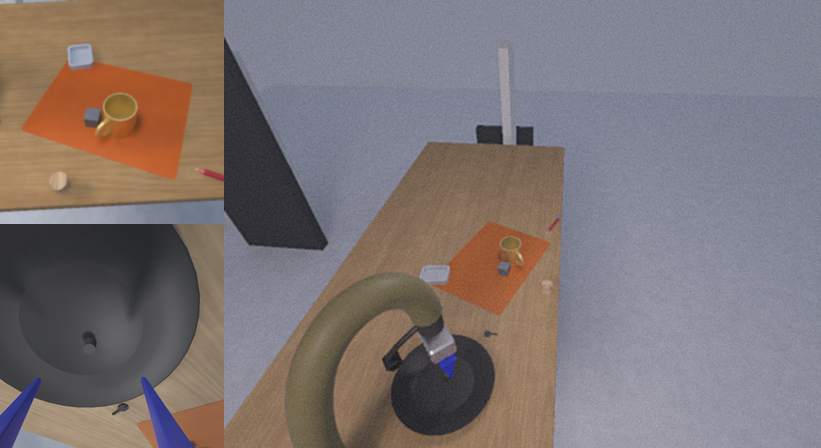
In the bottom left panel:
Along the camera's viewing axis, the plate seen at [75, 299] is 6 inches out.
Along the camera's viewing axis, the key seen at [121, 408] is 10 inches out.
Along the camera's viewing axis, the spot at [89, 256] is 5 inches out.
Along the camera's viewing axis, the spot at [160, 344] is 7 inches out.
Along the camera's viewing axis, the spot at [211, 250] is 5 inches out.
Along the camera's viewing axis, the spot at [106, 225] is 4 inches out.
